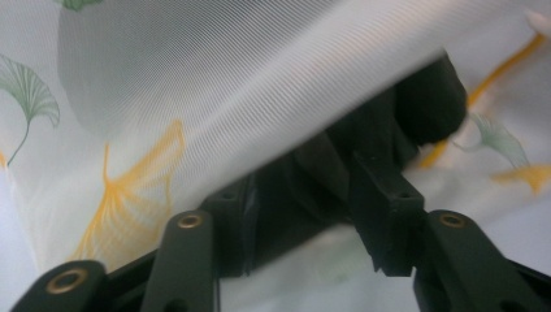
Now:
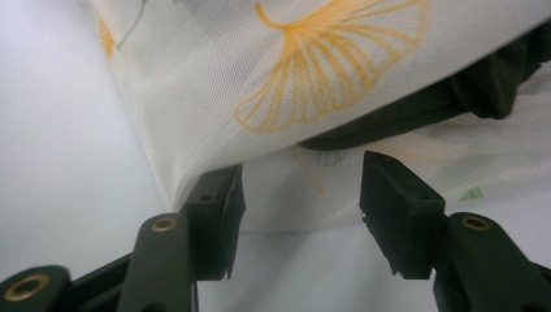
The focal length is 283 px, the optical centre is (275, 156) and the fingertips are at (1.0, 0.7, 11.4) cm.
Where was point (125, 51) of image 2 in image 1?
[14, 170]
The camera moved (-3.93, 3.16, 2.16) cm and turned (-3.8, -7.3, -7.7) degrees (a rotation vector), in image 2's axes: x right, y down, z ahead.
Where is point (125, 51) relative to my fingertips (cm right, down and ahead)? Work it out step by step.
In image 1: (14, 170)
Lens distortion: small
With the camera's turn undone = (14, 170) rotated by (3.8, 7.3, 7.7) degrees = (75, 121)
Disparity in y = 121 - 51 = 70 px
Pixels from centre = 121 - 156 = -35 px
Depth = (focal length × move down - pixels from centre × move ahead) / disparity = (283 × 3.16 - (-35) × 2.16) / 70 = (894.28 - (-75.6)) / 70 = 969.88 / 70 = 13.9 cm
Right of the camera = (x - centre x) × depth / focal length = (125 - 275) × 13.9 / 283 = -7.4 cm
Down from the camera = (y - centre y) × depth / focal length = (51 - 156) × 13.9 / 283 = -5.2 cm
From the fingertips = (right, down, depth) - fingertips = (-7.4, -5.2, 13.9) - (1.0, 0.7, 11.4) = (-8.4, -5.9, 2.5) cm
If I closed now, would that point be between the fingertips? no
